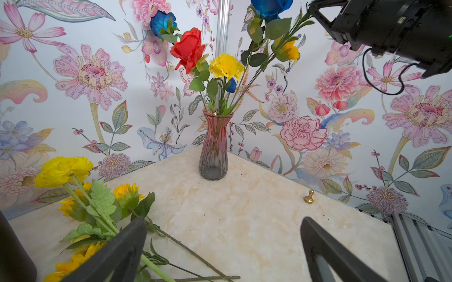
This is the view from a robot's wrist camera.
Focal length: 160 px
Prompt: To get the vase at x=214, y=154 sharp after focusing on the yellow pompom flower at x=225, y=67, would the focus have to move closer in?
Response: no

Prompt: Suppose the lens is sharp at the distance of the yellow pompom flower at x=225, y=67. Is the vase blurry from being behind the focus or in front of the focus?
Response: behind the focus

